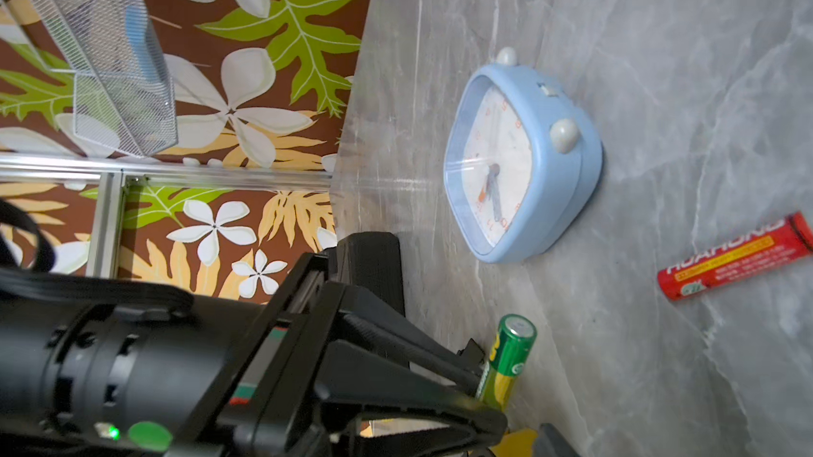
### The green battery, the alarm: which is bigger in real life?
The alarm

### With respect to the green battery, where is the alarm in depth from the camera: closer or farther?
Farther

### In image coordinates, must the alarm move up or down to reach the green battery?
Down

